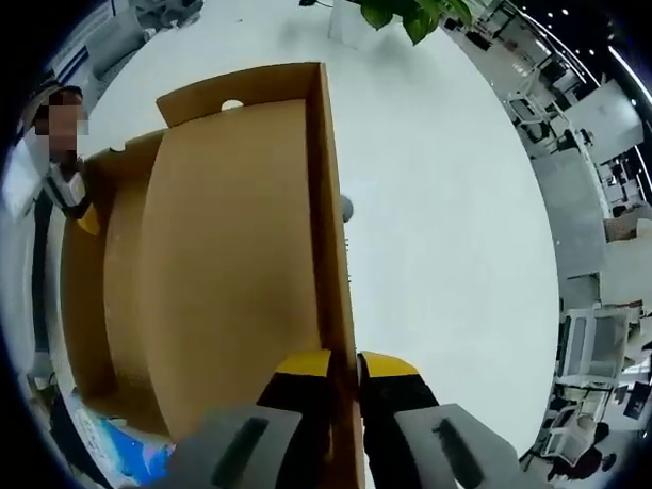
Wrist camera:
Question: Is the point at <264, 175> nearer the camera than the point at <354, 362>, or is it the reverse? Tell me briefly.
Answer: It's the point at <354, 362>.

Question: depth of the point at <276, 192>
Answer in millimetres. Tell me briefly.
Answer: About 147 millimeters.

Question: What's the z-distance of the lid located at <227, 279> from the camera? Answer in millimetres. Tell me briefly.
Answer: About 131 millimeters.

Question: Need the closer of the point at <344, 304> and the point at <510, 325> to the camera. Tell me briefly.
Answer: The nearer one is the point at <344, 304>.

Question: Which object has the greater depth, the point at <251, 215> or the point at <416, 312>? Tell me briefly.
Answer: The point at <416, 312> is further.

